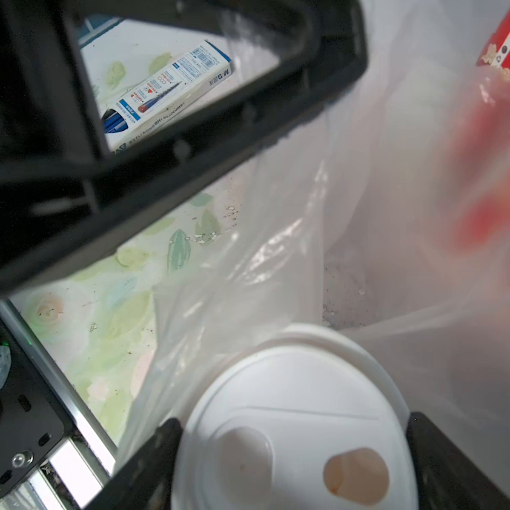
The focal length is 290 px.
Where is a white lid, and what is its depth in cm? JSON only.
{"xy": [293, 409], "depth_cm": 7.9}
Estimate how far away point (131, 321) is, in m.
0.28
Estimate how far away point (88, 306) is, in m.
0.28
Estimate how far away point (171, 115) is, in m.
0.33
